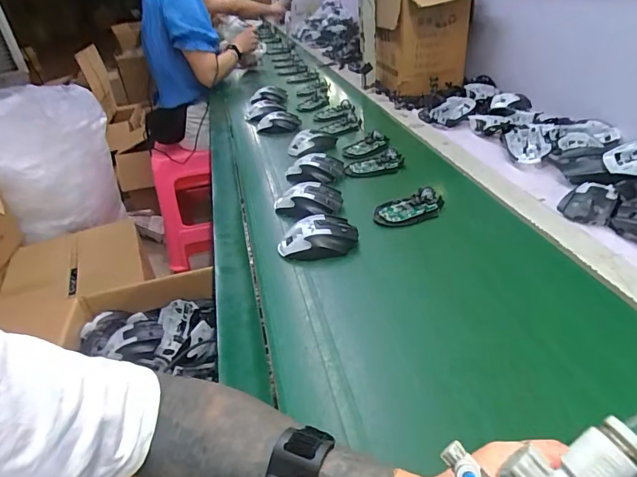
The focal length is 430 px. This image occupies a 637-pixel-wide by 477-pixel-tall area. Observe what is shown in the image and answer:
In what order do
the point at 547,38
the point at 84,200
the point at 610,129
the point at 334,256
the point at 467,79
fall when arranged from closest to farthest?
the point at 334,256 → the point at 610,129 → the point at 547,38 → the point at 467,79 → the point at 84,200

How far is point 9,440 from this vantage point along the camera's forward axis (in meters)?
0.249

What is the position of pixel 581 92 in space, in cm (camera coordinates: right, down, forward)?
(61.1, -33.9, 100.6)

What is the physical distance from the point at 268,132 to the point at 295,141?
16.3 cm

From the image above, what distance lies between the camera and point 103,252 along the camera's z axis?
60.02 inches

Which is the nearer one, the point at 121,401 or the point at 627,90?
the point at 121,401

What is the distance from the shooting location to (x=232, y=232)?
0.703m

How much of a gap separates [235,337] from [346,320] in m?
0.132

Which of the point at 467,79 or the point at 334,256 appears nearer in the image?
the point at 334,256

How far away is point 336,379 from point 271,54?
6.164 feet

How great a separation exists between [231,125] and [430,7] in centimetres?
58.1

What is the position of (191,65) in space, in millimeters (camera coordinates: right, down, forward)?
(-407, -555, 1391)

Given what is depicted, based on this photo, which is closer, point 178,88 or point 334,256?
point 334,256

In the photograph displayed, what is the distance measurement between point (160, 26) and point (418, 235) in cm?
126.6

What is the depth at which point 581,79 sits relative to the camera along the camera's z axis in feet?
3.286

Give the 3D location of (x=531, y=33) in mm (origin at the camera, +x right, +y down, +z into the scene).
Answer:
(513, -493, 1044)

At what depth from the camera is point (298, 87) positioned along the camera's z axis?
1.435 m

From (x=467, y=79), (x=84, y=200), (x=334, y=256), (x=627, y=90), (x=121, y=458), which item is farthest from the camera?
(x=84, y=200)

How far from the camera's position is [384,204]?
711mm

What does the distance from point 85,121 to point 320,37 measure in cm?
114.0

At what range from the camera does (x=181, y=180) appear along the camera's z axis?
5.409ft

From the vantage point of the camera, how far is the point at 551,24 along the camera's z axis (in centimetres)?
98.7

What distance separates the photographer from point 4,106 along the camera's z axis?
137.7 centimetres
